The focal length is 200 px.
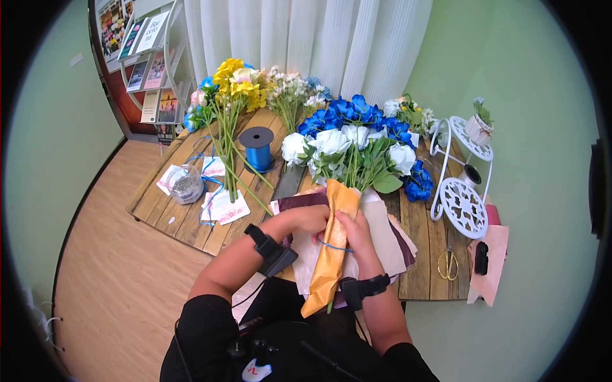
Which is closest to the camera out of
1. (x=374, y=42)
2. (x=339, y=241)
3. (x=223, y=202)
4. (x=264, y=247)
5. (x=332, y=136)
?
(x=264, y=247)

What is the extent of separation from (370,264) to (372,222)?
0.14m

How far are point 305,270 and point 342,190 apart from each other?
18.5 centimetres

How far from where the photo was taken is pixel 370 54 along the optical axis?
64.5 centimetres

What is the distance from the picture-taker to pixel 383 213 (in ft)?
1.54

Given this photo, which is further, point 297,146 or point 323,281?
point 297,146

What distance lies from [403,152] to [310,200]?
0.26m

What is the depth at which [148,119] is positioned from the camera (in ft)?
3.06

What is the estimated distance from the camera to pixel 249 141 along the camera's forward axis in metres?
0.47

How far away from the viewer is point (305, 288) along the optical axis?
35.8 cm

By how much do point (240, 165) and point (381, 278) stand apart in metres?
0.46

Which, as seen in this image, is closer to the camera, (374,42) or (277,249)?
(277,249)

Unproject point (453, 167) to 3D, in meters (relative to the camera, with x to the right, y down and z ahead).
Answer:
(0.619, -0.094, 0.647)

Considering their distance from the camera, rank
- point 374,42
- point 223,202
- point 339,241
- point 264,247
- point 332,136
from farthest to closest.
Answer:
point 374,42, point 223,202, point 332,136, point 339,241, point 264,247

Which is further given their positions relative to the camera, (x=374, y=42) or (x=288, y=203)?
(x=374, y=42)

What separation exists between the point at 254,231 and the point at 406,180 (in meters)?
0.45

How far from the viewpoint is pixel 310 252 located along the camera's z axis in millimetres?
397

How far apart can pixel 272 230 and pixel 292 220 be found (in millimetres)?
40

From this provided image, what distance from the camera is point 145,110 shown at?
35.93 inches

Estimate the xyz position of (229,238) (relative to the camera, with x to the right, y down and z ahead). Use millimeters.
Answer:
(-170, 109, 409)

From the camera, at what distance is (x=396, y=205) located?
508mm

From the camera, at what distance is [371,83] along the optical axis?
74.3cm

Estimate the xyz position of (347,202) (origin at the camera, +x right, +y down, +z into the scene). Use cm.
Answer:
(8.8, 2.6, 40.3)
